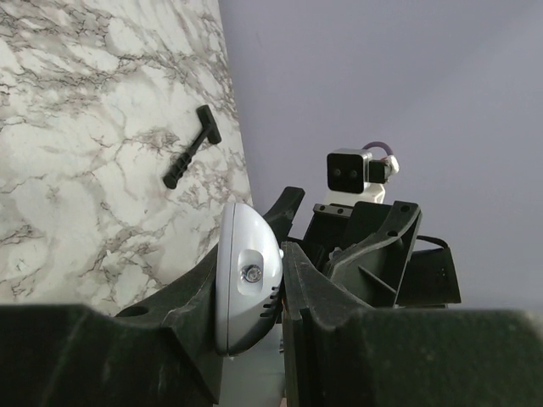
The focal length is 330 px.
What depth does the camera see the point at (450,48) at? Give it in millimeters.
From where the picture was taken, the point at (450,48) is about 693 mm away.
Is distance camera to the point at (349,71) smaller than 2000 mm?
Yep
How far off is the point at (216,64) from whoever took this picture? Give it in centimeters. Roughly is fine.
In this image, the depth of the point at (216,64) is roughly 72 cm.
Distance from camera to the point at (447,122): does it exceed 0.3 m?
Yep
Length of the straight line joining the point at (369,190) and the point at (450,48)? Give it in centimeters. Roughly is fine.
Measured point to point, the point at (369,190) and the point at (450,48) are 55 cm apart.
